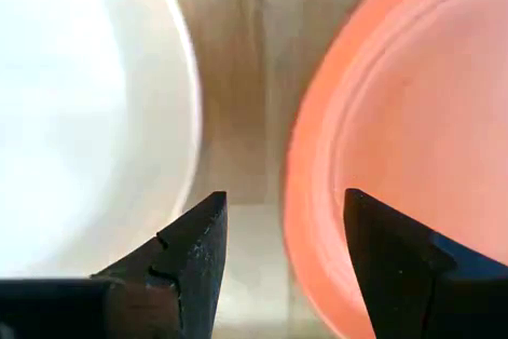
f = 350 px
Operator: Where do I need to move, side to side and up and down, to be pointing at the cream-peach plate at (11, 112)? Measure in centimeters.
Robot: Left: 10.5 cm; up: 2.0 cm
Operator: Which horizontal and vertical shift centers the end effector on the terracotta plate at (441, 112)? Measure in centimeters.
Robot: Right: 6.5 cm; up: 1.8 cm
